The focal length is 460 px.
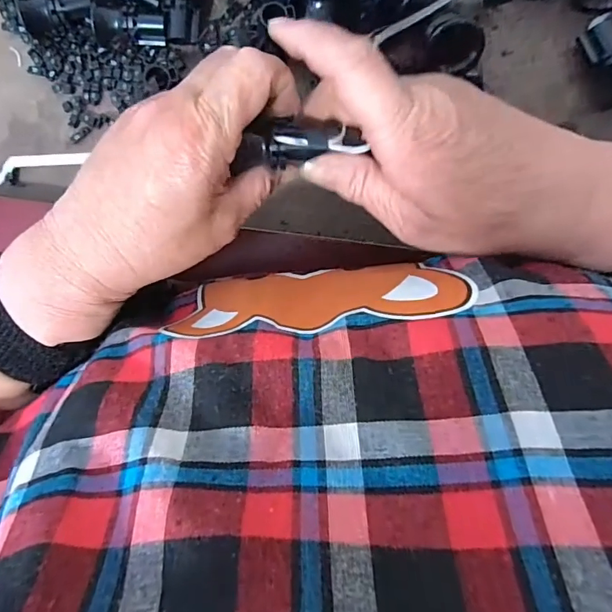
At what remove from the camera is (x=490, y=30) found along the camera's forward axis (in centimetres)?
28.5

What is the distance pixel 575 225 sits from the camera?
7.65 inches

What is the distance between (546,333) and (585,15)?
0.233 meters

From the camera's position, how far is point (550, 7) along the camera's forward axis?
11.03 inches

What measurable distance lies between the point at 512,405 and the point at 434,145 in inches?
3.70

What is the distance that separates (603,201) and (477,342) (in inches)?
3.32

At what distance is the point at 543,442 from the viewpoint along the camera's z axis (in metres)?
0.144

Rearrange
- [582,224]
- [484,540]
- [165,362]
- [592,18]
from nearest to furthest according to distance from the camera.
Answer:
[484,540] < [165,362] < [582,224] < [592,18]

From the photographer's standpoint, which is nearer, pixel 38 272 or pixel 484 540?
pixel 484 540

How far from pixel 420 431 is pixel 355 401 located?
0.020 m

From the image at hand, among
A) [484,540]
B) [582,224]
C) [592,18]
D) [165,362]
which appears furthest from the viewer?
[592,18]

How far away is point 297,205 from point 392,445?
0.191m

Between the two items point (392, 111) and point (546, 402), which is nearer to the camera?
point (546, 402)

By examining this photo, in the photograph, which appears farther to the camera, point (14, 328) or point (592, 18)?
point (592, 18)

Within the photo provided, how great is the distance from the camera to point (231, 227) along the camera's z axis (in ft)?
0.687

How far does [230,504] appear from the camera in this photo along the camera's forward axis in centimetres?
13.6

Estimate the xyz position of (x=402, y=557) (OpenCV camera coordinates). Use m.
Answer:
(0.023, 0.063, 0.132)

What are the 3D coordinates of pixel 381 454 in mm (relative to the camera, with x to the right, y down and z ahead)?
(21, 43, 148)

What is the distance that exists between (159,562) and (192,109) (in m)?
0.147

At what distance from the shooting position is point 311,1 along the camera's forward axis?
251 millimetres

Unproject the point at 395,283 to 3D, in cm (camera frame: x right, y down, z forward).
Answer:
(3.7, -1.1, 20.4)

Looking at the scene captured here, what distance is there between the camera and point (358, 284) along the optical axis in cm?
21.0

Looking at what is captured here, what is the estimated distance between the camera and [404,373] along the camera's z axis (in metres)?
0.163
